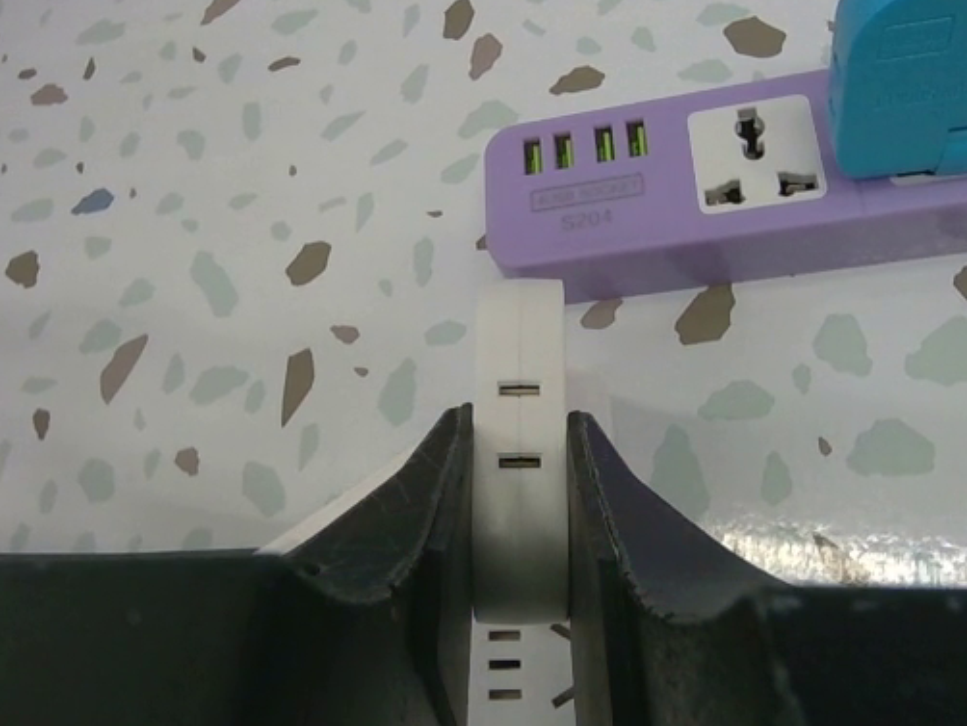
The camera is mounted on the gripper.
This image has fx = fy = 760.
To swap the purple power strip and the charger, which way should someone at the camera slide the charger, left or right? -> right
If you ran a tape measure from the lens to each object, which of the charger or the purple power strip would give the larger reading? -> the purple power strip
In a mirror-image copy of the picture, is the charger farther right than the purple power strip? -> yes
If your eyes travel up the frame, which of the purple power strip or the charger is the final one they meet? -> the purple power strip
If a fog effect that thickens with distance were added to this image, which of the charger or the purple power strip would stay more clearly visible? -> the charger
